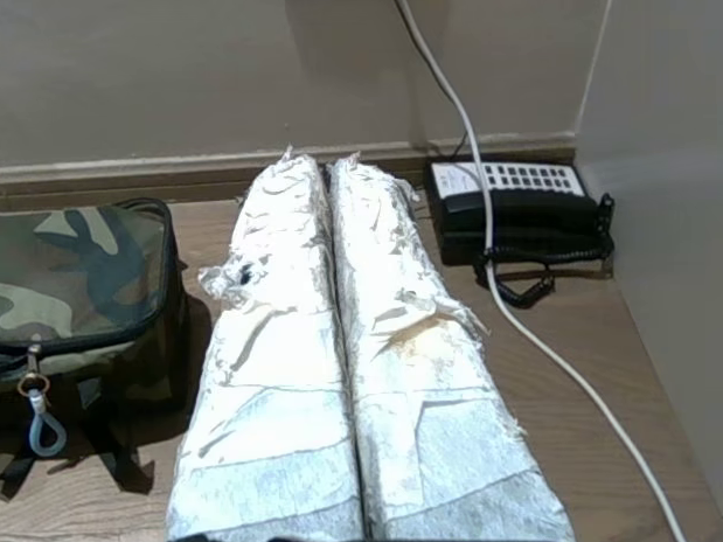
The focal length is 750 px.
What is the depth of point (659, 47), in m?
0.818
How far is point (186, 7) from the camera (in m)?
0.916
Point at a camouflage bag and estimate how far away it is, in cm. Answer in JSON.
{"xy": [26, 322], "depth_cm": 75.4}
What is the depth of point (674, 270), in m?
0.813
